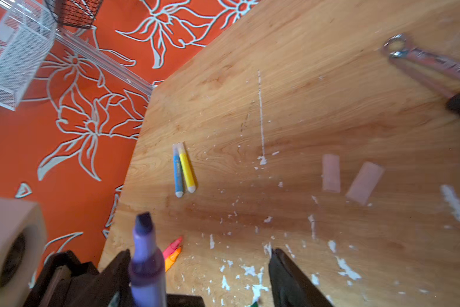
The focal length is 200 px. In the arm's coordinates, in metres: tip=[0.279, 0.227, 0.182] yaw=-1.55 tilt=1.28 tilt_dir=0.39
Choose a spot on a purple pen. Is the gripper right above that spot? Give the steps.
Purple pen: pixel (147, 275)
Spot straight below the gripper: (198, 259)
Gap right in the picture ≈ 0.001 m
Gap up in the picture ≈ -0.007 m
Picture right, in the arm's axes = (cos(yaw), sin(yaw)) = (cos(-1.55), sin(-1.55)) = (0.021, -1.000)
Picture up, in the arm's axes = (-sin(yaw), cos(yaw)) = (1.000, 0.021)
Move = gap right · picture right + gap up · picture up = 0.001 · (0.021, -1.000) + (-0.007) · (1.000, 0.021) = (-0.007, -0.001) m
Target = tip + move = (0.279, 0.227) + (-0.007, -0.001) = (0.272, 0.226) m
Distance to move = √((-0.007)² + (-0.001)²) = 0.007 m
Lined up (within 0.02 m)? 0.007 < 0.02, so yes
